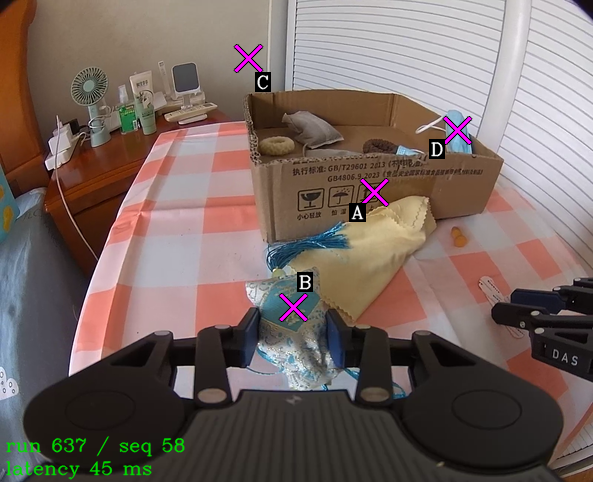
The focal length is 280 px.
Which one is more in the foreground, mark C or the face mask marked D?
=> The face mask marked D.
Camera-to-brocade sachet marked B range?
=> Around 5.5 inches.
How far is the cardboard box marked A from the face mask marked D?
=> Around 5.6 inches.
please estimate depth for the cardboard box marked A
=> Around 8.4 inches.
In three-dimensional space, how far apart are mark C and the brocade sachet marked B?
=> Around 38.7 inches.
